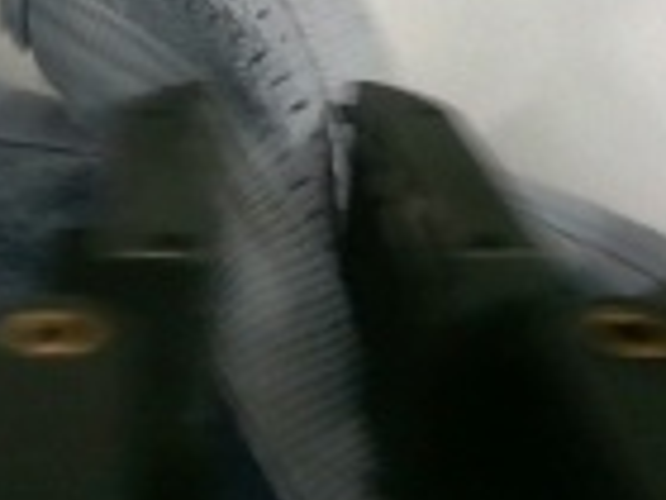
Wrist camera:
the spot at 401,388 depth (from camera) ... 3.4 in
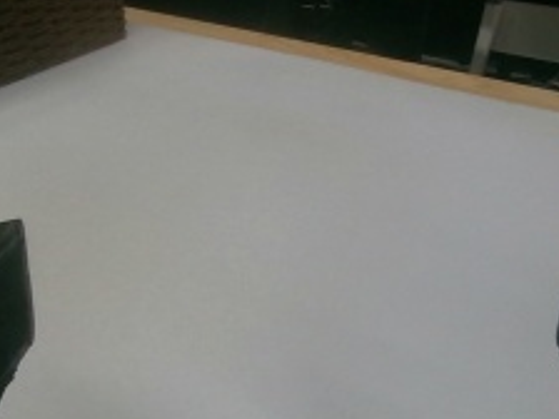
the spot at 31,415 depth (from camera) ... 7.5 in
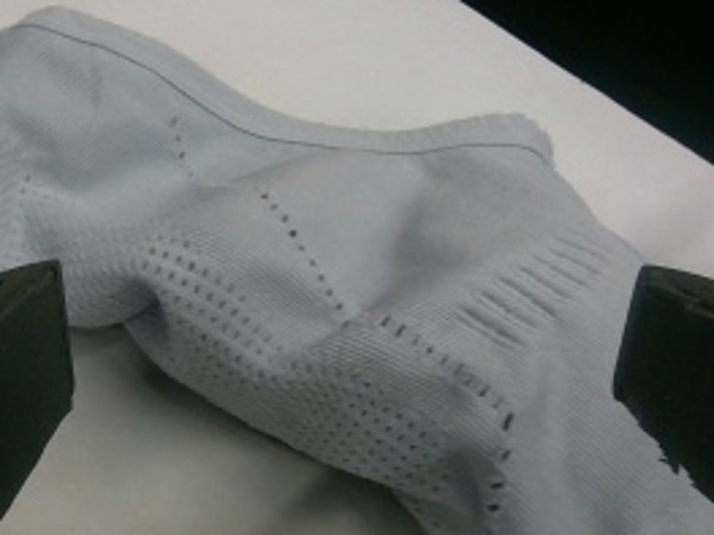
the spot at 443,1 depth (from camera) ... 17.3 in
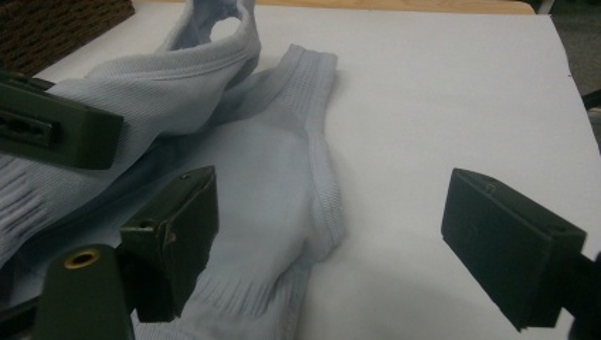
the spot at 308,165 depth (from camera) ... 7.9 in
